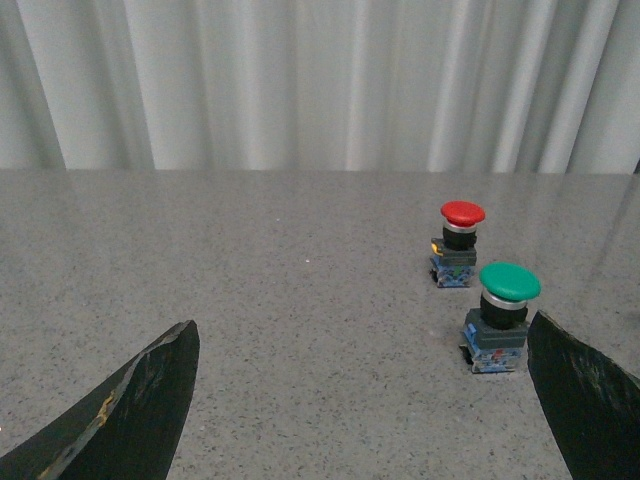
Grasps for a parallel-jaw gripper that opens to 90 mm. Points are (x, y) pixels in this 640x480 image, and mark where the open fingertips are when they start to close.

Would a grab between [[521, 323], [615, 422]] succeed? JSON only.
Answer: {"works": false, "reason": "finger_hits_object"}

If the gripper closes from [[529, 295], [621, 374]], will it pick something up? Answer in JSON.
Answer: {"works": false, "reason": "slips"}

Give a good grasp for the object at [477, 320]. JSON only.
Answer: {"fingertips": [[456, 298], [547, 325]]}

